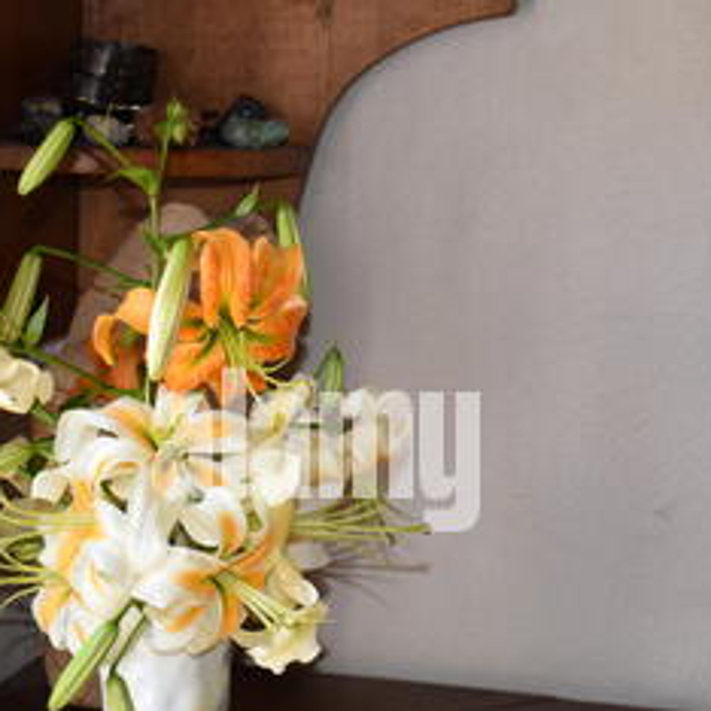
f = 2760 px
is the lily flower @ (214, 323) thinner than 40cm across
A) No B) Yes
B
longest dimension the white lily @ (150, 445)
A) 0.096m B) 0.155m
B
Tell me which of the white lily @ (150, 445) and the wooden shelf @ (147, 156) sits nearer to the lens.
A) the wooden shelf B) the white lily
B
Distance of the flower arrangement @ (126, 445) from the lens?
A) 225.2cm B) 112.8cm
A
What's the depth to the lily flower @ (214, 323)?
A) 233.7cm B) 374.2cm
A
